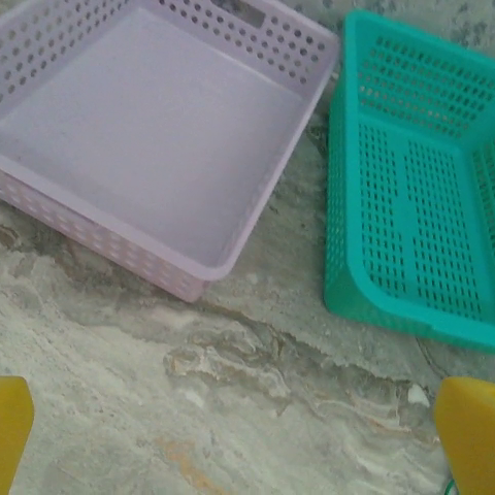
In a list sorted by increasing x-coordinate, would an object exactly at the image centre come after or before the teal basket seen at (407, 206)?
Answer: before
Were the photo reflected across its horizontal midline, where would the teal basket seen at (407, 206) end up, right or left?
Answer: right
